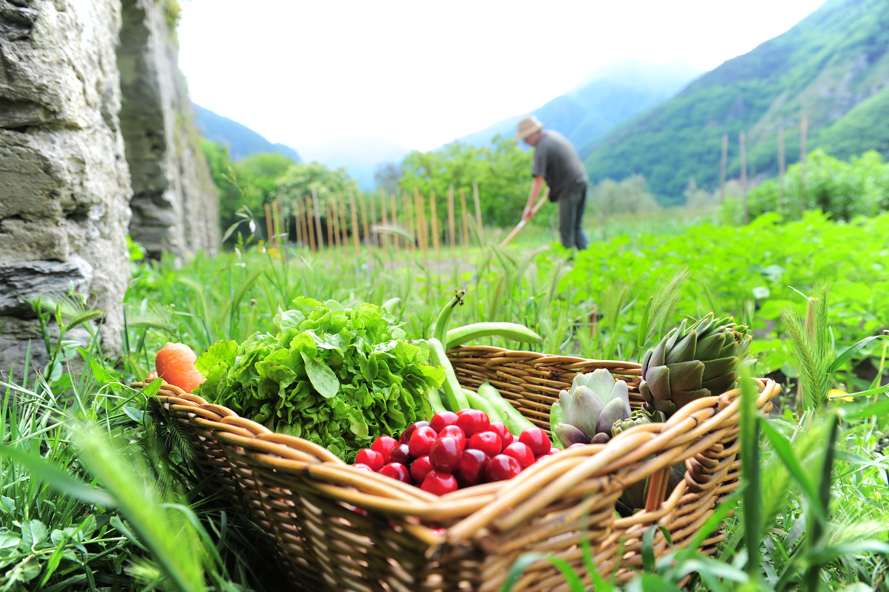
- What's the camera's distance to the green bean pod at (490, 330)? Reply in plain English.
- The green bean pod at (490, 330) is at a depth of 69.3 cm.
- How far is the pile of cherries at (454, 451) from me, looking through this camera? Reply in plain English.
- From where the picture was taken, the pile of cherries at (454, 451) is about 41.0 cm away.
